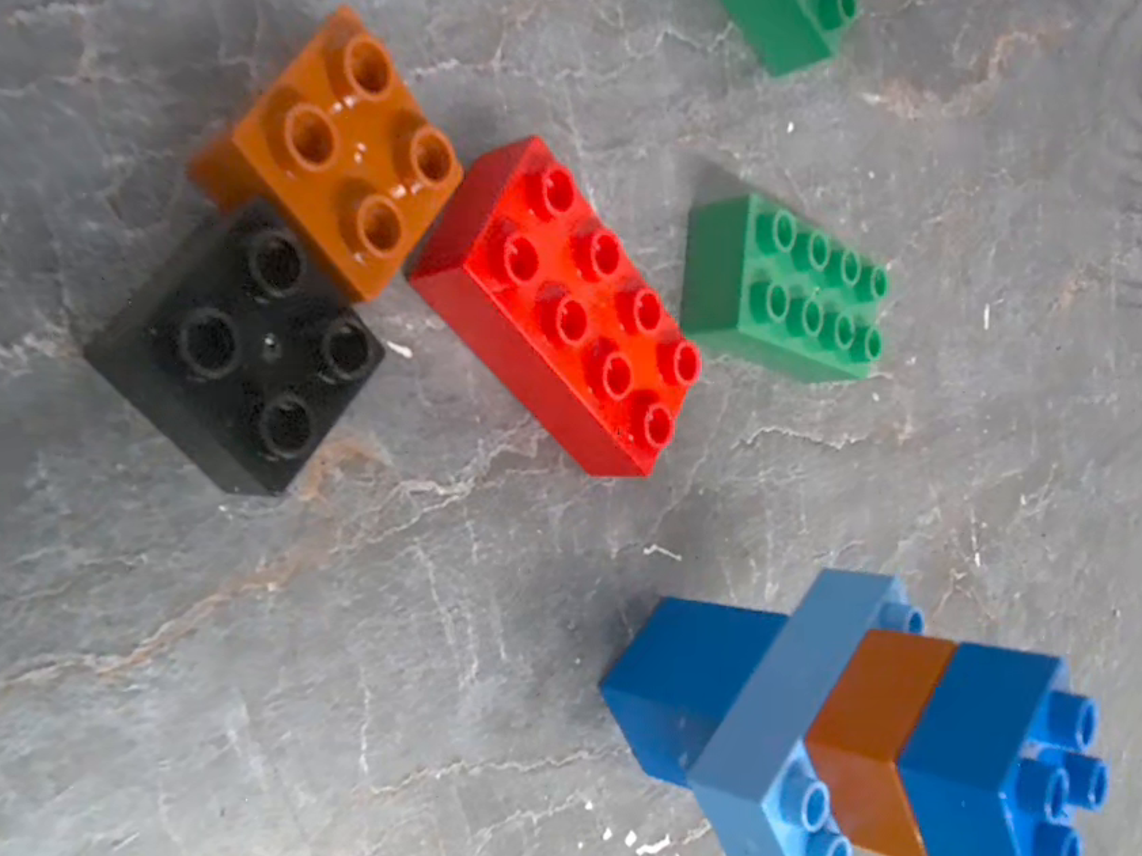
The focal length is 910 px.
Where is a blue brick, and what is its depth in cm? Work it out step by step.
Position in the image: (675, 678)
Edge pixels: (632, 752), (722, 604)
Apparent size = √((722 − 632)² + (752 − 604)²) = 173 px
Actual size ≈ 4.1 cm
Distance = focal length × actual size / apparent size = 910 × 4.1 / 173 = 21.6 cm
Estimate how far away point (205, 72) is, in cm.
15.2
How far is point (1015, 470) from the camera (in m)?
0.389
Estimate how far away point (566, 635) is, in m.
0.218
